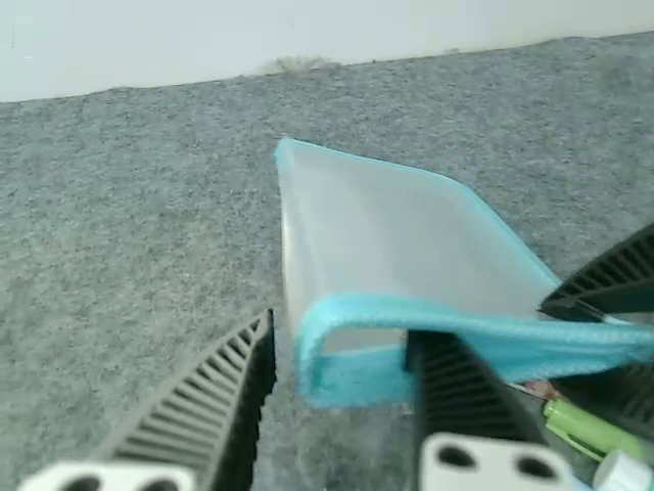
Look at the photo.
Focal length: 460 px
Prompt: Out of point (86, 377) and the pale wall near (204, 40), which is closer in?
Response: point (86, 377)

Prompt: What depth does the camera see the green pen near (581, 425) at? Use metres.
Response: 0.191

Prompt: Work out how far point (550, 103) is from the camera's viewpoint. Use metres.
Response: 0.344

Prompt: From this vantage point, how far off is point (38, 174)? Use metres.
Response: 0.315

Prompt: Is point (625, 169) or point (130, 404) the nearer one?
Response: point (130, 404)

